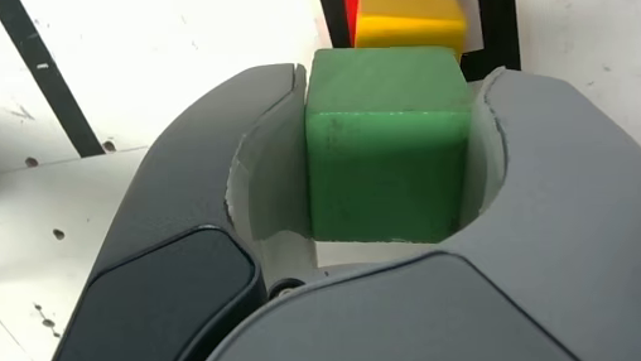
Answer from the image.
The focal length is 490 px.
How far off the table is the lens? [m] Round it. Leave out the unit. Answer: 0.26
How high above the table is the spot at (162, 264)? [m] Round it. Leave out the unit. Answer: 0.21
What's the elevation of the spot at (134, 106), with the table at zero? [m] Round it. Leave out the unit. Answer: 0.00
